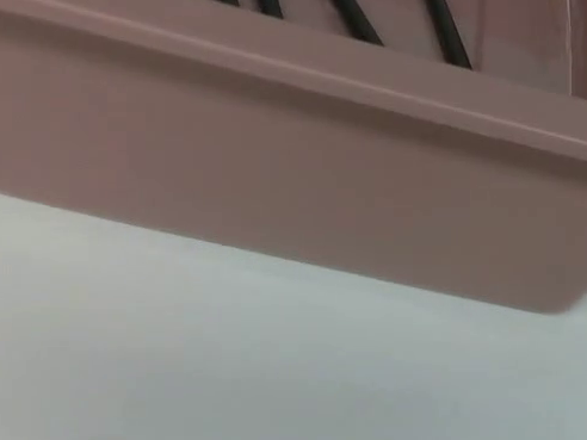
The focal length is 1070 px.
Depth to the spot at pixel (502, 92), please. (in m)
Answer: That's 0.210 m.
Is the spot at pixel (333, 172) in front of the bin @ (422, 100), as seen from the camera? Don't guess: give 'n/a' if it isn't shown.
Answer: No
